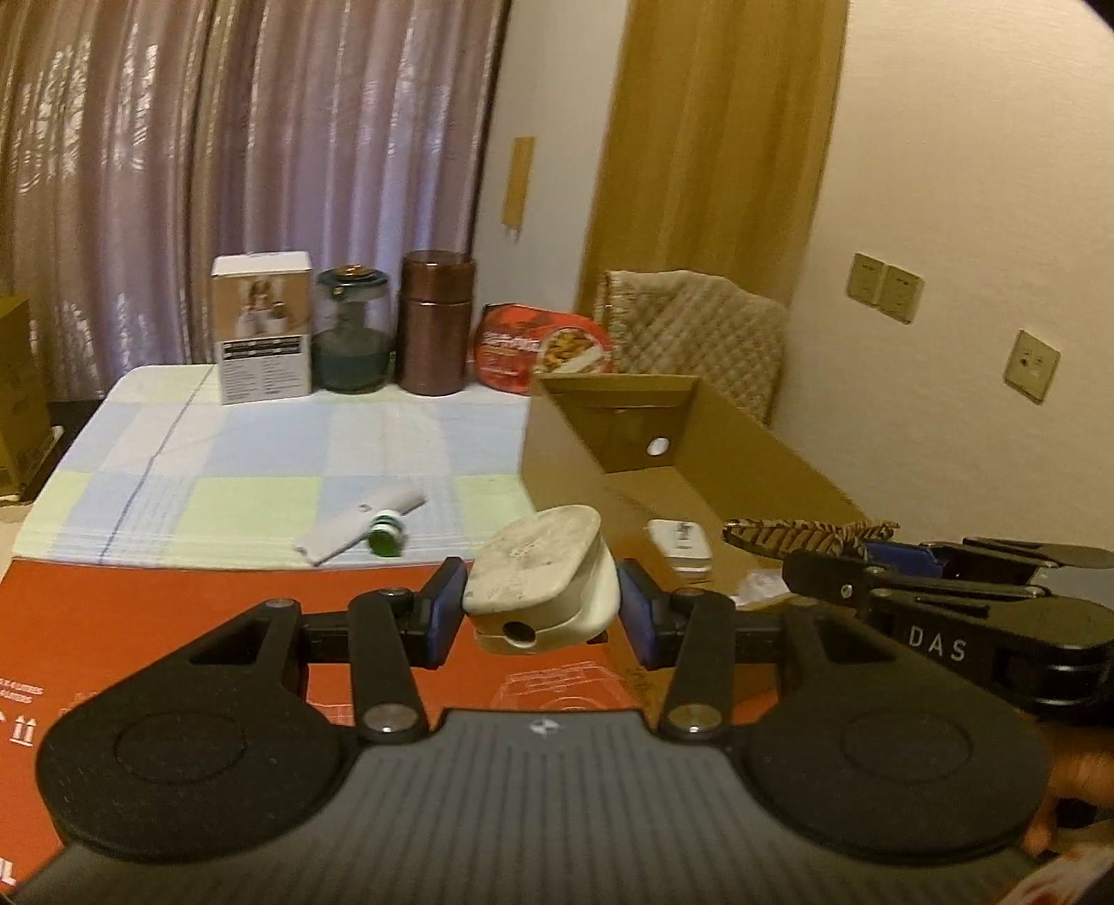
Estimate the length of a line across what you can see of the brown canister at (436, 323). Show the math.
True size ≈ 10.2 cm
Endpoints: (398, 320), (470, 326)
Size in pixels = sqrt((470 - 398)^2 + (326 - 320)^2) = 72 px
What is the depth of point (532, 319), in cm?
74.5
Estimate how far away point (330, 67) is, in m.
1.086
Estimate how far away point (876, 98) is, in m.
0.697
